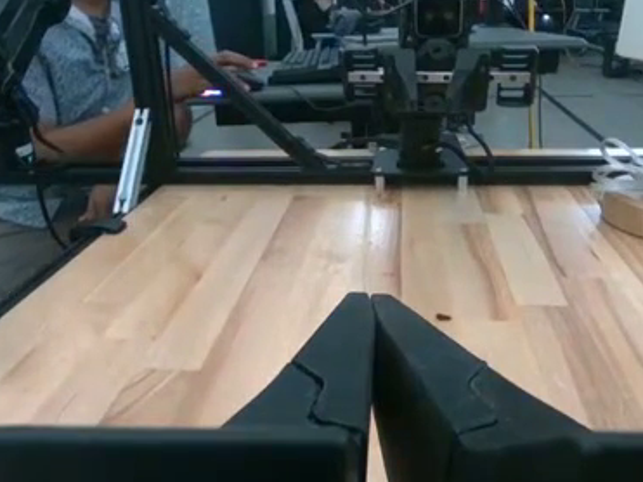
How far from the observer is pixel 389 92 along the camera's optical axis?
53.9 centimetres

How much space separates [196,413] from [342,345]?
302 millimetres

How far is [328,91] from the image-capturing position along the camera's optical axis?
1.096 m

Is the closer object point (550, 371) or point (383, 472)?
point (383, 472)

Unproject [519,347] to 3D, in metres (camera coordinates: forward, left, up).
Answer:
(0.405, -0.142, -0.076)

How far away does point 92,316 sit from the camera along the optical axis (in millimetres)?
473

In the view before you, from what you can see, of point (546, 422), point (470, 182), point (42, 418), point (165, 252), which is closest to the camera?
point (546, 422)

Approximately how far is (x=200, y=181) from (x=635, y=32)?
1.829 ft

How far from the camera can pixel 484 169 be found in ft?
2.418

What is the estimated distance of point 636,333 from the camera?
414mm

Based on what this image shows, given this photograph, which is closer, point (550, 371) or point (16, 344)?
point (550, 371)

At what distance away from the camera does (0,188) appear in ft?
2.903

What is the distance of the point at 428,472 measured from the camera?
6.9 cm

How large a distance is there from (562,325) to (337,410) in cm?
40.9

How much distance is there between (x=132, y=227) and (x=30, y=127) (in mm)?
330

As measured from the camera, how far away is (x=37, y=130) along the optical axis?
84.3 centimetres

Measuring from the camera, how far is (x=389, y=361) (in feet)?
0.277

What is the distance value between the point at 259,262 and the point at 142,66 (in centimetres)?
36.1

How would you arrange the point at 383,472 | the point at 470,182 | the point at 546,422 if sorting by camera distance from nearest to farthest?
the point at 546,422, the point at 383,472, the point at 470,182

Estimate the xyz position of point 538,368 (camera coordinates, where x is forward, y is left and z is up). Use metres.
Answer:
(0.383, -0.147, -0.086)

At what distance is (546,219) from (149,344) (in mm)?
434

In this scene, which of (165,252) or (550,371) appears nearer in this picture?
(550,371)

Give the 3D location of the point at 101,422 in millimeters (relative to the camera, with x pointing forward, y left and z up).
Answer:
(353, 136, -112)
